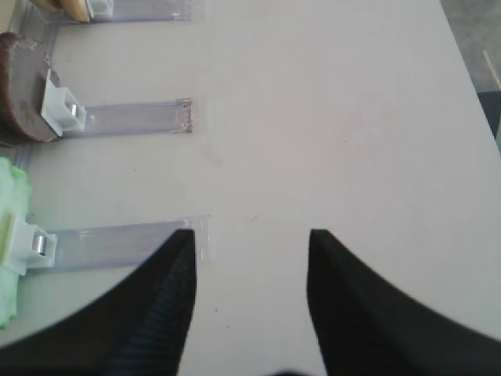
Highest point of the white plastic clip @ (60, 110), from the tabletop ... 1.8 inches.
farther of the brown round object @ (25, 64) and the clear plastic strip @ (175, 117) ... The clear plastic strip.
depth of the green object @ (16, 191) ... 11.4 inches.
